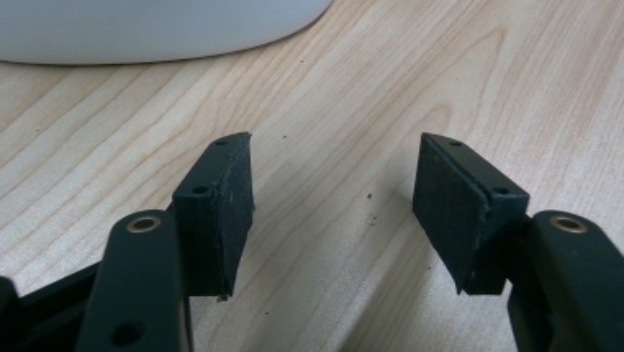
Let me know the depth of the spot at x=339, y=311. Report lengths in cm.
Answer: About 9.4 cm
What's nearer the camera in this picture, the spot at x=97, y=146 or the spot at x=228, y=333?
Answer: The spot at x=228, y=333
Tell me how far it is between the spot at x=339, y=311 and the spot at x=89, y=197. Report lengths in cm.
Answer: About 8.2 cm
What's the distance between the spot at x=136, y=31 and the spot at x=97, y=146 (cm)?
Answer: About 4.0 cm
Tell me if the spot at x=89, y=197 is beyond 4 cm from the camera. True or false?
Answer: True
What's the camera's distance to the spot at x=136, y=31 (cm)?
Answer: About 11.7 cm
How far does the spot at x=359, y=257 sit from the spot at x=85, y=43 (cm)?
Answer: About 11.4 cm
